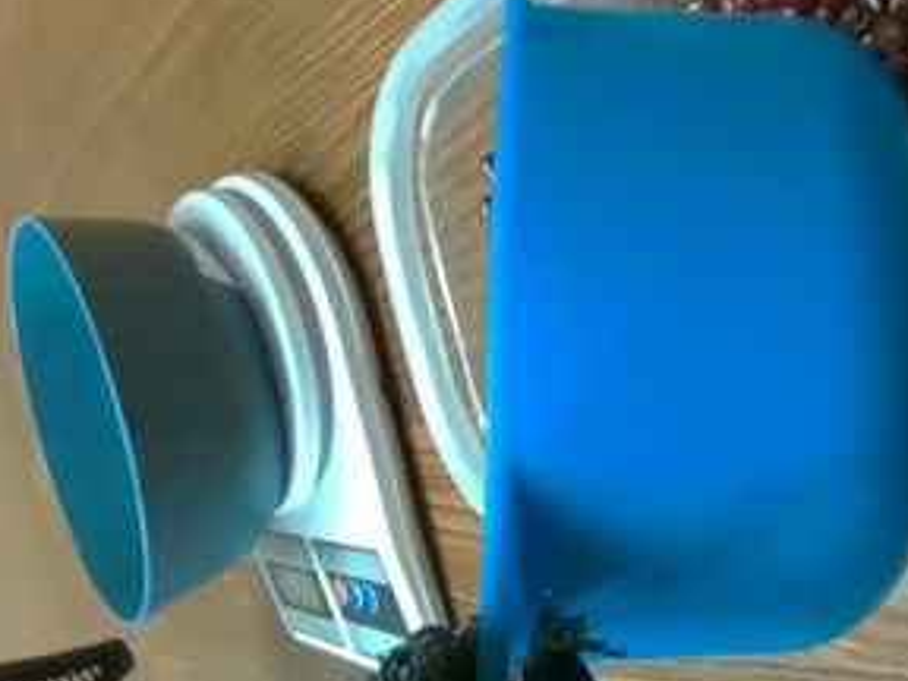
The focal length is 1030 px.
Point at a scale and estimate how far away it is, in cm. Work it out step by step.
Position in the image: (342, 553)
Opposite edges: (239, 174), (374, 670)
Size in pixels = √((374 - 239)² + (670 - 174)²) = 514 px
Real size ≈ 22.1 cm
Distance = focal length · real size / size in pixels = 1030 · 22.1 / 514 = 44.3 cm
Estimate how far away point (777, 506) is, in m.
0.099
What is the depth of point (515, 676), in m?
0.084
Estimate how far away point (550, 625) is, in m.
0.090
